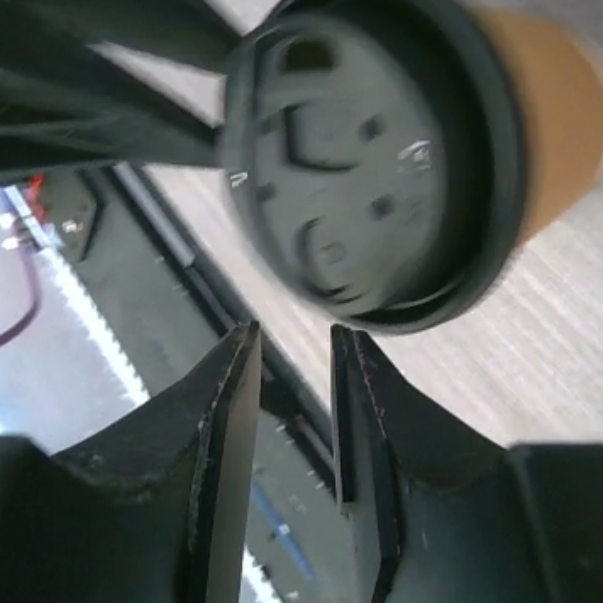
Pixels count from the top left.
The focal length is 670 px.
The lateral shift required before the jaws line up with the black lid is 0.6 inches to the right.
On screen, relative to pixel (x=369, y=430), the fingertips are higher.
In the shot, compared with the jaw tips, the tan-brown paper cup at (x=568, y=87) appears higher.
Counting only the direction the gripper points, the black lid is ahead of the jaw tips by 1.3 inches.
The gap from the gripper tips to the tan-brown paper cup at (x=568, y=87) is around 3.9 inches.
